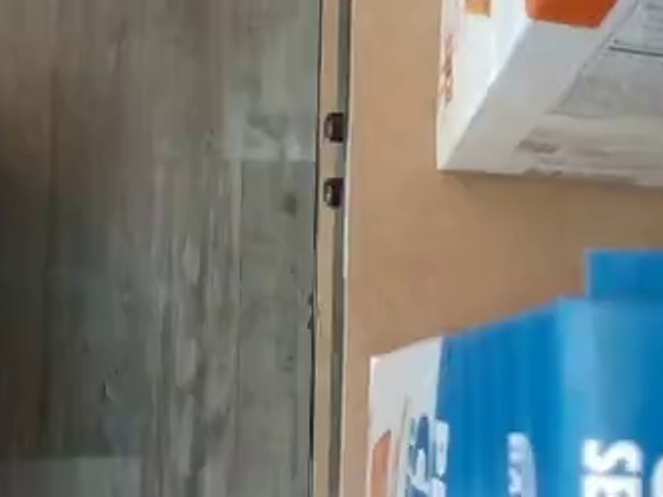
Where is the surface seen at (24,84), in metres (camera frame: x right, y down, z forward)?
(-0.255, -0.138, 1.048)

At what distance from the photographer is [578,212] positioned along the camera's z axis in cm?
31.2

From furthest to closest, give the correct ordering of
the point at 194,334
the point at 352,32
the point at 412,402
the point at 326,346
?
the point at 194,334 > the point at 326,346 > the point at 352,32 > the point at 412,402

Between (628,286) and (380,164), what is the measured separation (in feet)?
0.71

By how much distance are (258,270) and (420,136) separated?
724mm

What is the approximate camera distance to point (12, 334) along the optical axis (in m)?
1.02

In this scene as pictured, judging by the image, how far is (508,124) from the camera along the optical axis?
256 millimetres

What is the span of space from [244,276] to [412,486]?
0.84 m

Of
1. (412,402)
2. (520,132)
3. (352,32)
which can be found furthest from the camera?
(352,32)

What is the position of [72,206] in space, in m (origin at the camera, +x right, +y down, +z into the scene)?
(-0.213, -0.035, 1.037)

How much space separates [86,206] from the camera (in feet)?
3.40

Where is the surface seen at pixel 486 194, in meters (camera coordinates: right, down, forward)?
(0.041, -0.014, 0.314)

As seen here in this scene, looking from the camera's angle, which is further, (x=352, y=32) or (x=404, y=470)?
(x=352, y=32)

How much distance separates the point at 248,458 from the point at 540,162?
29.75 inches

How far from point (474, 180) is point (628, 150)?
0.176 feet

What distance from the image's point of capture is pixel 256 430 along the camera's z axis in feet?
3.33

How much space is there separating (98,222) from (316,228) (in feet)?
0.59

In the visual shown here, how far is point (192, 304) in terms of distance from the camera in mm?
1029

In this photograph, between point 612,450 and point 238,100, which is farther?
point 238,100

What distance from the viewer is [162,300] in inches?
40.49

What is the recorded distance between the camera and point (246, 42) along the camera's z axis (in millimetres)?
1059

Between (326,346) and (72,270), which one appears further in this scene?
(72,270)

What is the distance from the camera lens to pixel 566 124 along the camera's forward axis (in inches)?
9.83
